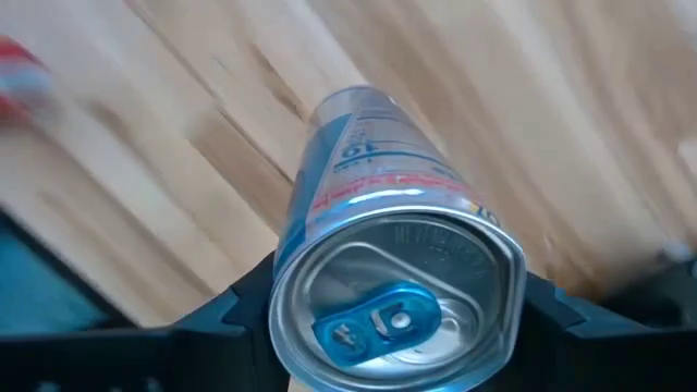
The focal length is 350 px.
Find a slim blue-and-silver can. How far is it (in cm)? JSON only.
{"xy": [395, 306], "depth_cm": 7.1}
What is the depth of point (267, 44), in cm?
24.0
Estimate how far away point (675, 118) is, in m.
0.23
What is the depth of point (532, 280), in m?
0.08
